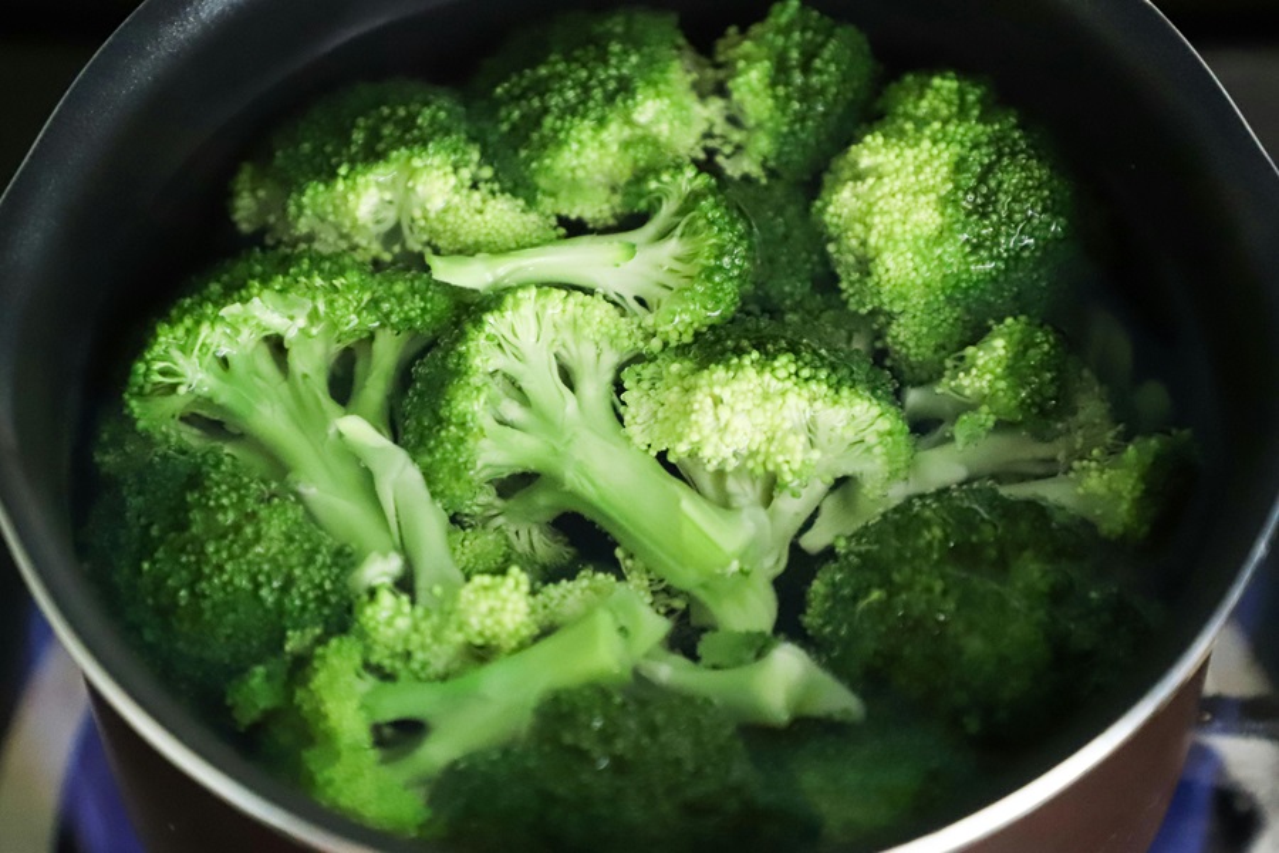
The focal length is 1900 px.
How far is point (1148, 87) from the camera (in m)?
0.33
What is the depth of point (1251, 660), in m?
0.39
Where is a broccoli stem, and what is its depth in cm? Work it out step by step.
Pixel: (513, 685)
Endpoints: (388, 765), (661, 617)
Size in pixels = √((661 − 388)² + (765 − 617)²) = 311 px
Real size ≈ 4.9 cm
Distance from the camera = focal length × real size / size in pixels = 1900 × 4.9 / 311 = 29.9 cm
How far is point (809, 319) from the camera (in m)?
0.34
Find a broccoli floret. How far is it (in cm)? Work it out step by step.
Pixel: (446, 715)
Endpoints: (301, 764), (665, 621)
Size in pixels = √((665 − 301)² + (764 − 621)²) = 391 px
Real size ≈ 6.1 cm
Distance from the camera = focal length × real size / size in pixels = 1900 × 6.1 / 391 = 29.6 cm
